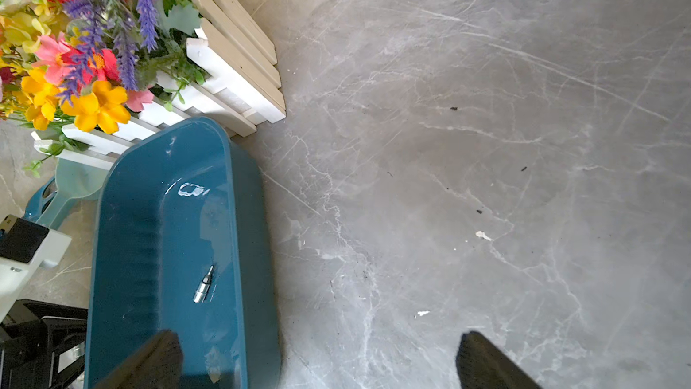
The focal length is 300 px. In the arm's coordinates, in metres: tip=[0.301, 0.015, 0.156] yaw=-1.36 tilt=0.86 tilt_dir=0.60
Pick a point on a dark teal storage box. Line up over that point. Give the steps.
Dark teal storage box: pixel (181, 212)
Spot straight below the gripper: (397, 309)
Gap right in the image ≈ -0.230 m
Gap up in the image ≈ 0.084 m
Image right, in the arm's axes = (cos(yaw), sin(yaw)) = (cos(-1.36), sin(-1.36)) = (0.209, -0.978)
Image up, in the arm's axes = (-sin(yaw), cos(yaw)) = (0.978, 0.209)
Move = gap right * image right + gap up * image up = -0.230 * (0.209, -0.978) + 0.084 * (0.978, 0.209) = (0.034, 0.242) m
New position = tip + move = (0.301, 0.015) + (0.034, 0.242) = (0.335, 0.257) m
Distance to move = sqrt(0.034^2 + 0.242^2) = 0.244 m
Lined up before the move (within 0.02 m)? 0.244 >= 0.02, so no
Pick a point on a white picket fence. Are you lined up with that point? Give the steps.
White picket fence: pixel (238, 98)
Spot straight below the gripper: (397, 309)
Gap right in the image ≈ -0.123 m
Gap up in the image ≈ 0.167 m
Image right, in the arm's axes = (cos(yaw), sin(yaw)) = (cos(-1.36), sin(-1.36)) = (0.209, -0.978)
Image up, in the arm's axes = (-sin(yaw), cos(yaw)) = (0.978, 0.209)
Move = gap right * image right + gap up * image up = -0.123 * (0.209, -0.978) + 0.167 * (0.978, 0.209) = (0.138, 0.155) m
New position = tip + move = (0.301, 0.015) + (0.138, 0.155) = (0.439, 0.170) m
Distance to move = sqrt(0.138^2 + 0.155^2) = 0.208 m
Lined up (within 0.02 m)? 0.208 >= 0.02, so no
